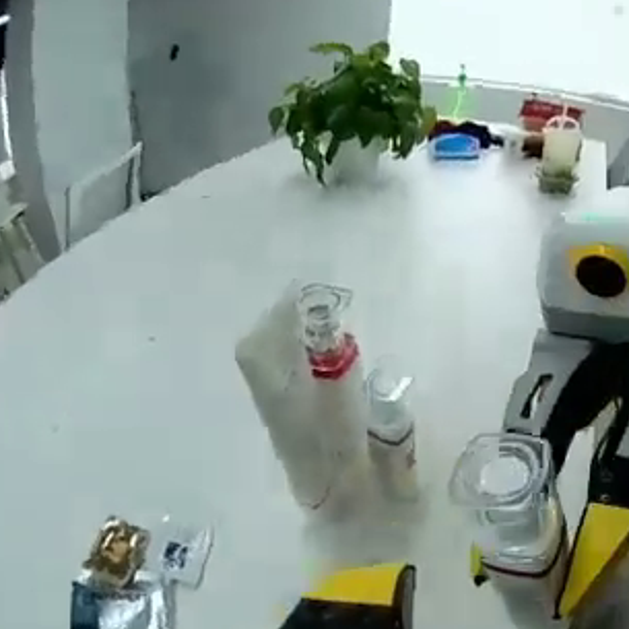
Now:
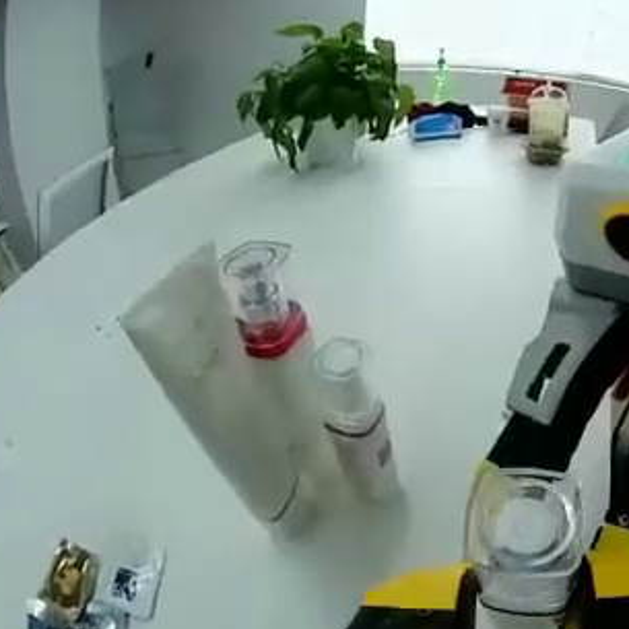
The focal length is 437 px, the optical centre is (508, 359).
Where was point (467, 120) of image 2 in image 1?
[484, 141]
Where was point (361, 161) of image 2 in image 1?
[384, 178]
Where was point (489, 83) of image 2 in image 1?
[508, 101]
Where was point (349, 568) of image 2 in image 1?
[372, 552]
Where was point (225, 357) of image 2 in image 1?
[298, 379]
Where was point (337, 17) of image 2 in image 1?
[363, 29]
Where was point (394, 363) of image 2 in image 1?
[416, 379]
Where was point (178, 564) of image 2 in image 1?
[226, 539]
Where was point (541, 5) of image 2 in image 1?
[562, 24]
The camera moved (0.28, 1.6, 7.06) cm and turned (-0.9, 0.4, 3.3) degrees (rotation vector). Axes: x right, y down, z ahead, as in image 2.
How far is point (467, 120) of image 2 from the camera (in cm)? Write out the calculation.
Match in image 1: (484, 141)
Lens distortion: too large to triangulate
Estimated depth: about 119.3 cm
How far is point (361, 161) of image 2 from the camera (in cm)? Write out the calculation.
Match in image 1: (384, 178)
Lens distortion: too large to triangulate
Estimated depth: about 87.3 cm
